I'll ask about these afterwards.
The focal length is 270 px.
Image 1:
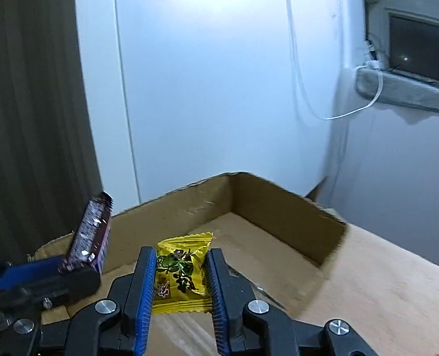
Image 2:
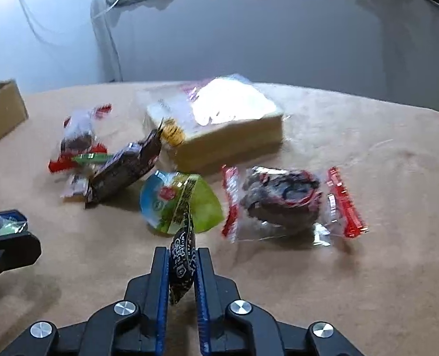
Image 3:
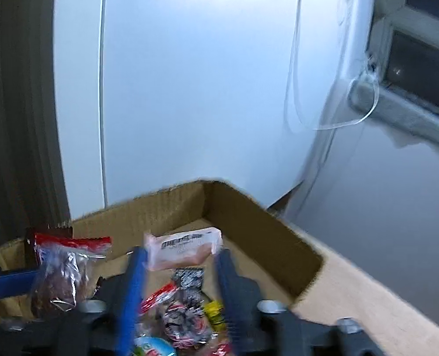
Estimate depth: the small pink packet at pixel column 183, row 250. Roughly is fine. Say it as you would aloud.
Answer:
twelve centimetres
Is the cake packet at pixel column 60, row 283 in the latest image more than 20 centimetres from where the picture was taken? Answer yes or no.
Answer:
no
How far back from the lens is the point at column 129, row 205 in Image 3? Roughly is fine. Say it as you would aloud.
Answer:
twenty-five centimetres
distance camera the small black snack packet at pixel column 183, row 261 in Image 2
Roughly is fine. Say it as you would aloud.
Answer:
eleven centimetres
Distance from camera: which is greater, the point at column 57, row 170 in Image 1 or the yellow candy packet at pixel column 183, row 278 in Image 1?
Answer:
the point at column 57, row 170 in Image 1
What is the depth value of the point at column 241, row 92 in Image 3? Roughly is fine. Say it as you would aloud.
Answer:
thirty-four centimetres
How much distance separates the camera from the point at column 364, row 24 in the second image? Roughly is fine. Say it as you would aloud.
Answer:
fifty-six centimetres
